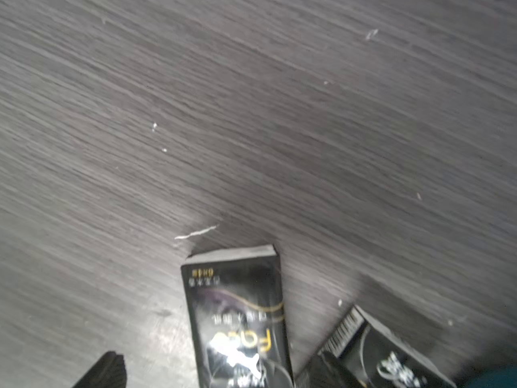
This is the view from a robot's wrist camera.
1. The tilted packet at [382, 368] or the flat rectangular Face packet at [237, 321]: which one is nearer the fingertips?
flat rectangular Face packet
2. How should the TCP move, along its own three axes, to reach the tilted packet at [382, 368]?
right: 2.8 inches, down: 1.1 inches, forward: 0.7 inches
